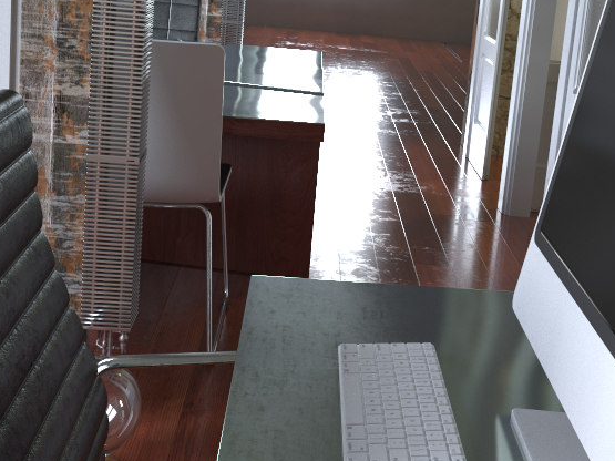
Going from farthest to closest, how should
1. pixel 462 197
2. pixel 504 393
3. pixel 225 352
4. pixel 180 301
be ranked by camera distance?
pixel 462 197 → pixel 180 301 → pixel 225 352 → pixel 504 393

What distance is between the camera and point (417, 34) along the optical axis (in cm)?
1169

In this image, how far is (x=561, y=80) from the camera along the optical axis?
11.8ft

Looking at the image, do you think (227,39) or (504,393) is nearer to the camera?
(504,393)

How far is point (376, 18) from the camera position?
458 inches

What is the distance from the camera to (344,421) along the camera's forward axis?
3.44ft

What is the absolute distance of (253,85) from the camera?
3525 mm

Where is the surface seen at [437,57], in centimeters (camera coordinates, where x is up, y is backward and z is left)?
(182, -1015, -136)

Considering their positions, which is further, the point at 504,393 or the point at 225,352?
the point at 225,352

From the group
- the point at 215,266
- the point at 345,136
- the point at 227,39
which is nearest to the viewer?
the point at 215,266

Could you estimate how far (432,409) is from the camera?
41.9 inches

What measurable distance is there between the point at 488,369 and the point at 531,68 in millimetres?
3348

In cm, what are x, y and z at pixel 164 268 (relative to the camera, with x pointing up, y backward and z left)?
(-13, -357, 50)

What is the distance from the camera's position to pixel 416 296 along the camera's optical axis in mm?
1419

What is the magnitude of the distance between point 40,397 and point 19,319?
0.28 feet

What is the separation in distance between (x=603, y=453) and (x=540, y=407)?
28 centimetres

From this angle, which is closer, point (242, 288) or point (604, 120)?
point (604, 120)

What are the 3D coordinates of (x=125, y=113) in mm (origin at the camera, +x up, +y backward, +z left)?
(258, -2181, 397)

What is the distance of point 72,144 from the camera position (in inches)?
87.4

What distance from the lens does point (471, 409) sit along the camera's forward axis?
1.10 metres

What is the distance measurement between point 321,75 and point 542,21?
3.69 feet

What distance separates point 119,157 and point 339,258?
5.60ft

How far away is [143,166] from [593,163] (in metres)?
1.45
